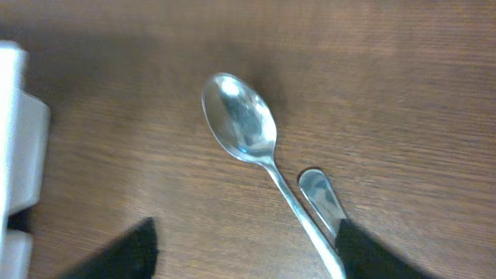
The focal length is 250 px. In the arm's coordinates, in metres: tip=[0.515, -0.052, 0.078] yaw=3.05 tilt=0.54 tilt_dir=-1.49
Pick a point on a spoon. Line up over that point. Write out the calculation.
Spoon: pixel (240, 120)
Going straight down, the gripper lands at: (258, 200)
Error right in the image ≈ -0.012 m
Error up in the image ≈ 0.056 m
Image right, in the arm's axes = (cos(yaw), sin(yaw)) = (cos(3.05), sin(3.05)) = (-0.996, 0.091)
Image up, in the arm's axes = (-sin(yaw), cos(yaw)) = (-0.091, -0.996)
Move = error right · image right + error up · image up = -0.012 · (-0.996, 0.091) + 0.056 · (-0.091, -0.996) = (0.007, -0.057) m
Target = tip + move = (0.515, -0.052) + (0.007, -0.057) = (0.522, -0.109) m
Distance to move = √(0.007² + (-0.057)²) = 0.057 m
Lined up before the move (within 0.02 m)? 0.057 ≥ 0.02, so no
